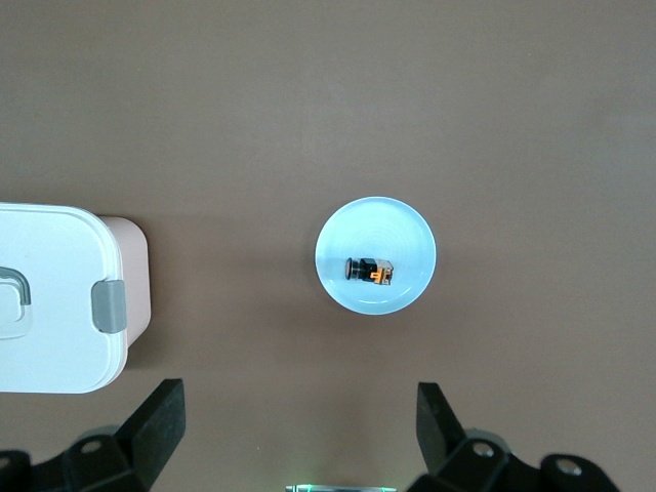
How far is the orange switch at x=371, y=271 from me, looking through this camera? Tell me briefly.
The orange switch at x=371, y=271 sits about 59.5 centimeters away.
I need to know: is the surface at x=202, y=362 over 200 centimeters from the camera?
No
The surface at x=624, y=231 or the surface at x=157, y=457: which one is nearer the camera? Tell me briefly.
Going with the surface at x=157, y=457.
Checking: how far is the surface at x=536, y=178 from my camera right now? Tell me briefly.
Close to 60.7 centimeters.
Compute the norm of the vector from the surface at x=202, y=362 to the orange switch at x=371, y=271. Tell me briefly.
Straight line: 32.2 centimeters.
Which is the more distant of the surface at x=386, y=19 and the surface at x=622, y=392? Tell me briefly.
I think the surface at x=622, y=392.
Between the surface at x=386, y=19 and the surface at x=157, y=457, how far is it? Tell me briefly.
Roughly 61.2 centimeters in a straight line.
How far away from the viewer does the surface at x=112, y=146 sit? Tell me briefly.
60.1 centimeters from the camera.
